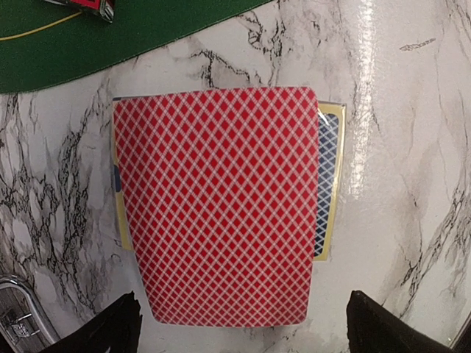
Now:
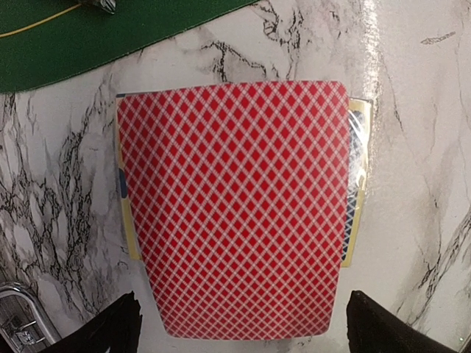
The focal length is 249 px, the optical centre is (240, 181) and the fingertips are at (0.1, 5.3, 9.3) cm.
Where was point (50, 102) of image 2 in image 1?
[51, 103]
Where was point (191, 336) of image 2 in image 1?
[177, 322]
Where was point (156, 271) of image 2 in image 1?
[145, 257]
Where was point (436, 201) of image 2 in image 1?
[415, 200]
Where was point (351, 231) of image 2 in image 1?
[327, 225]
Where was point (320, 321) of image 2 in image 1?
[297, 310]
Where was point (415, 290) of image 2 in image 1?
[397, 288]
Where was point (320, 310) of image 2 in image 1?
[296, 299]
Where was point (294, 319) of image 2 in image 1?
[272, 307]
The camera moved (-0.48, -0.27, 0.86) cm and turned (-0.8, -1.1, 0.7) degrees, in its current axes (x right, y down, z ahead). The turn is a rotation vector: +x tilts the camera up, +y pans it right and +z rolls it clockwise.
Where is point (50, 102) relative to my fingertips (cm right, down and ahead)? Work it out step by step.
Match in image 1: (51, 103)
Lens distortion: too large to triangulate
Depth by eye ≈ 9.6 cm
Right of the camera ≈ -9.6 cm
Down from the camera ≈ -4.0 cm
Offset = (right, down, depth) − fingertips = (-9.6, -4.0, 9.6) − (0.1, 5.3, 9.3) = (-9.7, -9.3, 0.3) cm
If I closed now, would that point be between the fingertips? no
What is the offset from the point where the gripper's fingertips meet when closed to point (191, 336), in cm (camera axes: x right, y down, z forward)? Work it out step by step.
Match in image 1: (177, 322)
Lens distortion: too large to triangulate
Depth by eye ≈ 8.2 cm
Right of the camera ≈ -1.9 cm
Down from the camera ≈ 6.0 cm
Offset = (right, down, depth) − fingertips = (-1.9, 6.0, 8.2) − (0.1, 5.3, 9.3) = (-2.0, 0.7, -1.1) cm
If I closed now, would that point be between the fingertips? yes
